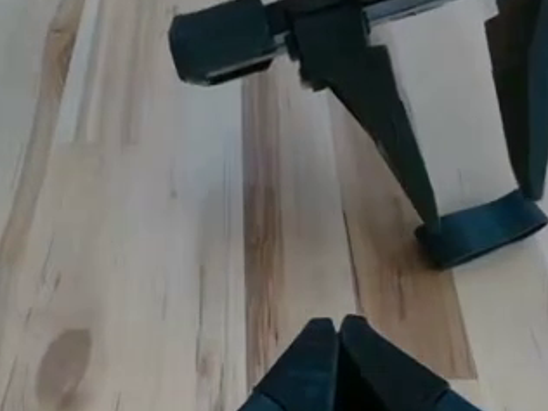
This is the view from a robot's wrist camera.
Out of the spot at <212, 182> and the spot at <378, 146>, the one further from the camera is the spot at <212, 182>.
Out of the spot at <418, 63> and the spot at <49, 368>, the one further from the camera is the spot at <418, 63>.
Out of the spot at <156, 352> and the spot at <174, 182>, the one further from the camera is the spot at <174, 182>.
